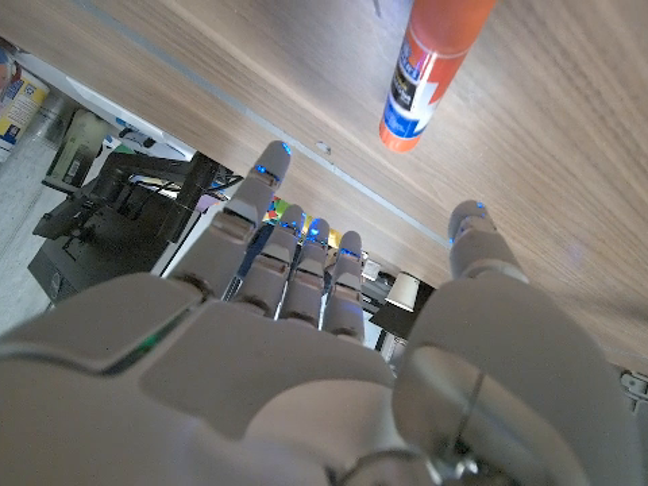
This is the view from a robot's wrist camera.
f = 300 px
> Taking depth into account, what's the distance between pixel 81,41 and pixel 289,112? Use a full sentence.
The direct distance between pixel 81,41 and pixel 289,112 works out to 24.3 cm.
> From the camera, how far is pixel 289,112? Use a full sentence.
The depth of pixel 289,112 is 26.6 cm.
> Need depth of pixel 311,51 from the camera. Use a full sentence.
The z-distance from the camera to pixel 311,51 is 18.7 cm.
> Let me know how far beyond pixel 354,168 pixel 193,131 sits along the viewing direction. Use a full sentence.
The front-to-back separation from pixel 354,168 back to pixel 193,131 is 13.3 cm.
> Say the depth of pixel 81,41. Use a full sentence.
From the viewpoint of this photo, pixel 81,41 is 33.7 cm away.
